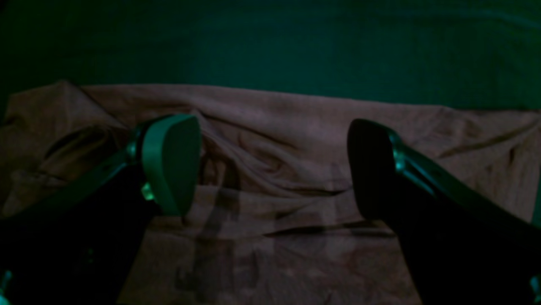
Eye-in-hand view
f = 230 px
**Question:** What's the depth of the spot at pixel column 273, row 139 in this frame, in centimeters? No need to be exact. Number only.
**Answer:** 20

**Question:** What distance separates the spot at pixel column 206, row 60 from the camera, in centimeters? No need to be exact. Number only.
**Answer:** 21

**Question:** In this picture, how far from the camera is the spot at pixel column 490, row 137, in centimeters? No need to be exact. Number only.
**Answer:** 17

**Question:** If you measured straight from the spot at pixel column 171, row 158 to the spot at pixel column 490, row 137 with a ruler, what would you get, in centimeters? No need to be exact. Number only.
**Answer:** 22

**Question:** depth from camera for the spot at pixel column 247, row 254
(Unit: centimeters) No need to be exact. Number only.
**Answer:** 19

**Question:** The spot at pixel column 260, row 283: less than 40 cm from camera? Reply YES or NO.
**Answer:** YES

